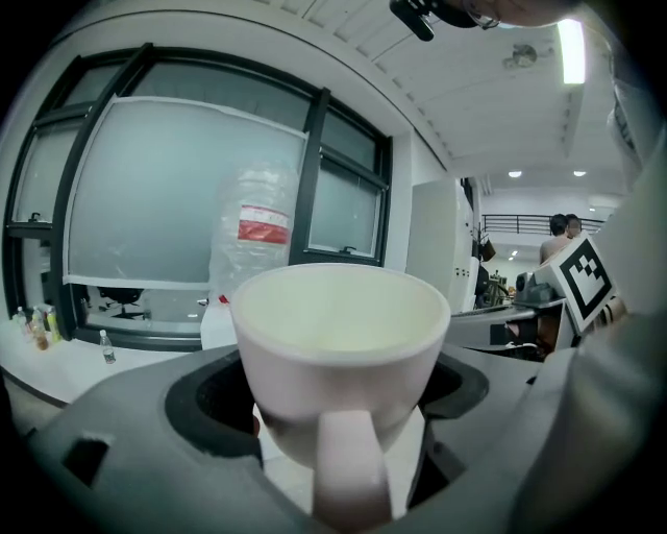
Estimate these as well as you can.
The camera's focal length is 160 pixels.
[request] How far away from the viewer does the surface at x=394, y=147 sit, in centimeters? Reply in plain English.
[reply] The camera is 146.9 cm from the surface at x=394, y=147.
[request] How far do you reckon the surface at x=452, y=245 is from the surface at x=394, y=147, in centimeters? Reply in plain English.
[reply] They're about 128.5 cm apart.
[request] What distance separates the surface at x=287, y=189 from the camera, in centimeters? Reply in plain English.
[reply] It's 45.2 cm away.
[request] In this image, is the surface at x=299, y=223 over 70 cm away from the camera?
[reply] Yes.
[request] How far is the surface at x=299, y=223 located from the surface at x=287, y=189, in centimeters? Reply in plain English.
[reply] Around 56.9 cm.
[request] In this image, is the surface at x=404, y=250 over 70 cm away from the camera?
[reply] Yes.
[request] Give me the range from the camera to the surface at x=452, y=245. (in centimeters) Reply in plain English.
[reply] Looks like 104.1 cm.
